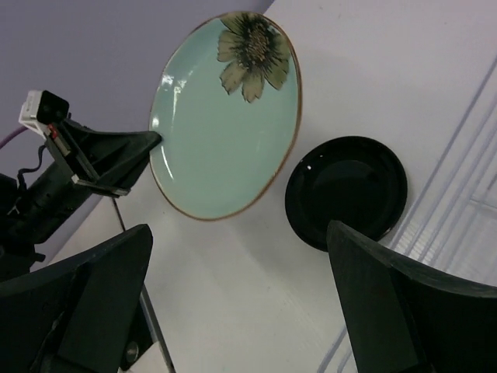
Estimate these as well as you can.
Viewed in portrait after a clockwise quarter-turn, does the small black plate at pixel (351,182) lie toward the bottom or top?
bottom

If the camera wanted to lean toward the small black plate at pixel (351,182), which way would it lean, left or right?
right

